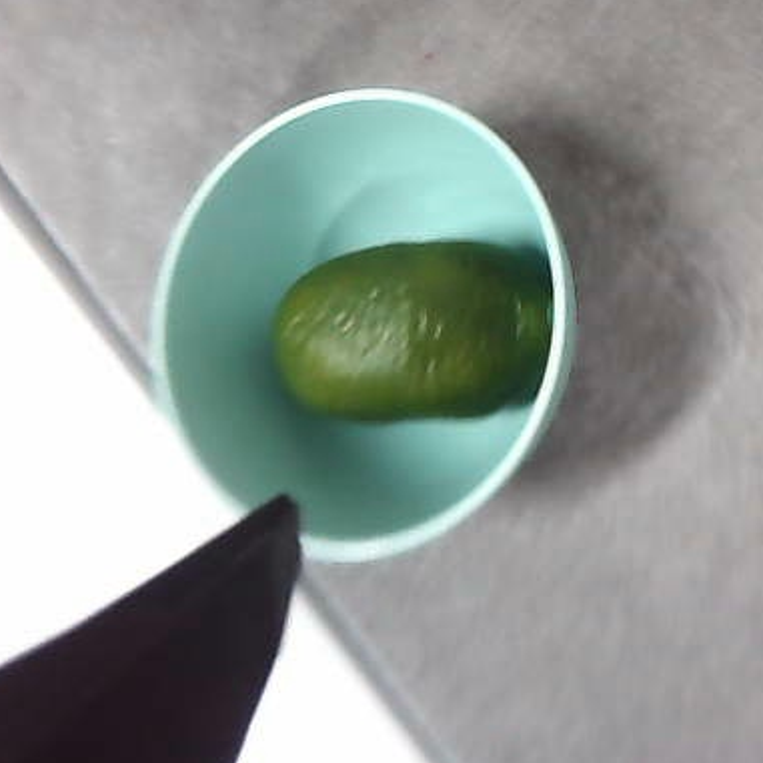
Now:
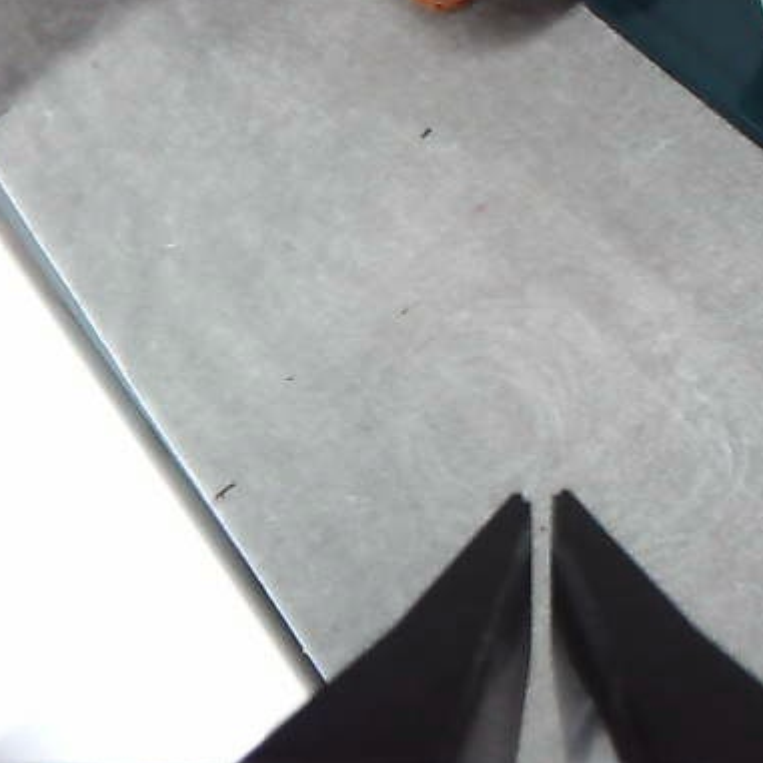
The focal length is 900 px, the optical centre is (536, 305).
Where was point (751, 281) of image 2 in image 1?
[747, 108]
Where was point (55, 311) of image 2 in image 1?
[18, 226]
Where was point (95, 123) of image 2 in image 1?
[22, 11]
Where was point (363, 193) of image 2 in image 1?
[301, 55]
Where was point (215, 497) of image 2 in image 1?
hidden
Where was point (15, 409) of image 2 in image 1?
out of view
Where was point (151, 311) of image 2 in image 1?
[107, 216]
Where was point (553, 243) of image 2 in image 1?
[513, 89]
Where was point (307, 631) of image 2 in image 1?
hidden
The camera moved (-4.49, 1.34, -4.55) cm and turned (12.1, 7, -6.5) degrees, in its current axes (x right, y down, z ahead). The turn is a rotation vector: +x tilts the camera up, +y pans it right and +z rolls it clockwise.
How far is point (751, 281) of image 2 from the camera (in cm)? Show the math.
Same point in image 1: (747, 108)
Lens distortion: small
Corrected for the turn = (747, 108) rotated by (-12.1, -7, 6.5) degrees = (640, 321)
Shift in x = 640 - 751 = -111 px
Pixels from centre = 640 - 536 = 104 px
Depth = (focal length * move right - pixels from centre * move ahead) / shift = (900 * (-4.49) - 104 * (-4.55)) / (-111) = (-4041 - (-473.2)) / (-111) = -3567.8 / (-111) = 32.1 cm
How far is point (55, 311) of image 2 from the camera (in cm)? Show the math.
Same point in image 1: (18, 226)
Lens distortion: small
Corrected for the turn = (18, 226) rotated by (-12.1, -7, 6.5) degrees = (-136, 348)
Shift in x = -136 - 55 = -191 px
Pixels from centre = -136 - 536 = -672 px
Depth = (focal length * move right - pixels from centre * move ahead) / shift = (900 * (-4.49) - (-672) * (-4.55)) / (-191) = (-4041 - 3057.6) / (-191) = -7098.6 / (-191) = 37.2 cm
